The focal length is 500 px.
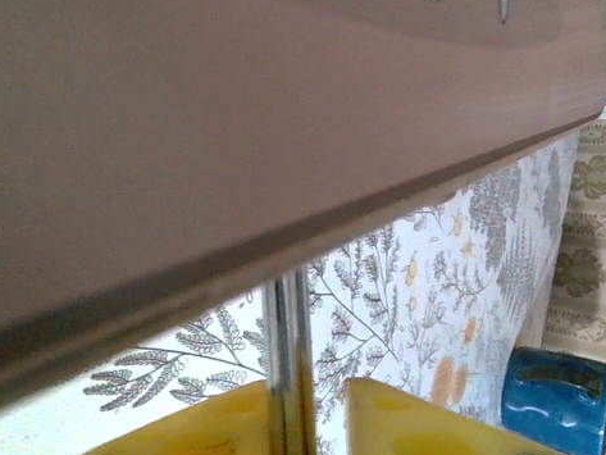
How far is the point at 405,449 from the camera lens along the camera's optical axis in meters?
0.072

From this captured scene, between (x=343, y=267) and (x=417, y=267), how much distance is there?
0.076 m

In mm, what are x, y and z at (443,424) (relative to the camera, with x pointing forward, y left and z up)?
(71, -20, -28)

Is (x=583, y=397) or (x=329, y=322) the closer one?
(x=329, y=322)

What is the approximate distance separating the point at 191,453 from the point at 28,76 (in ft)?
0.182

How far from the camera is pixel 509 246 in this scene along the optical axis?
0.432 m

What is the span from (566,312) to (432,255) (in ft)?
1.505

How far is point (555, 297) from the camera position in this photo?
0.663m

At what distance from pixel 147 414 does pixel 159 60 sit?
0.113m

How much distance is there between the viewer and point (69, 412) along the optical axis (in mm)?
117

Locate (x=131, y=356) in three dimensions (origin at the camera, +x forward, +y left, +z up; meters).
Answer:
(0.129, 0.044, -0.033)

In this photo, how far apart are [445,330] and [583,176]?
1.641 ft

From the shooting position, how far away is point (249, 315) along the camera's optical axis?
16.6 cm

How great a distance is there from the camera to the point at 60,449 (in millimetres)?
116

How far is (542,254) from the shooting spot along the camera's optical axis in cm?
55.9

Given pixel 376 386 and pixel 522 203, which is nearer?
pixel 376 386

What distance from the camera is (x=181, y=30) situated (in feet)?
0.168

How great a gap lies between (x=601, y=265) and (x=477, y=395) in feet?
1.155

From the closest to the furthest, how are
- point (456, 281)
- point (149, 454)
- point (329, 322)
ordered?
point (149, 454) < point (329, 322) < point (456, 281)

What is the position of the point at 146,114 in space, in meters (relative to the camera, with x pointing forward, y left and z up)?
(0.050, 0.016, 0.011)

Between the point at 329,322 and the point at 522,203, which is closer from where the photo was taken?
the point at 329,322

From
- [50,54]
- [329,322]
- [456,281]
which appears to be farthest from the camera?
[456,281]

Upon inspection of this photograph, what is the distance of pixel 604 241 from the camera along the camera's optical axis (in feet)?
2.145
